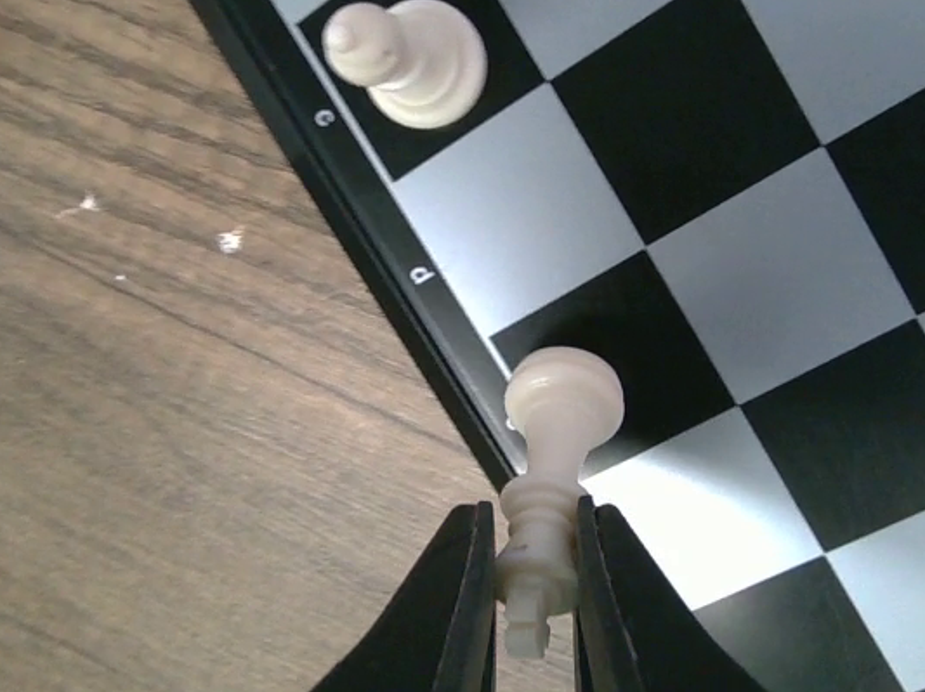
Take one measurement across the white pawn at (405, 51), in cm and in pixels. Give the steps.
Real span ≈ 1.9 cm
Edges: (405, 0), (405, 125)
Span in pixels = 125 − 0 = 125 px
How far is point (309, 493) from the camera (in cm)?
15.2
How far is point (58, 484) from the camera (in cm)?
16.2
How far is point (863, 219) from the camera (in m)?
0.11
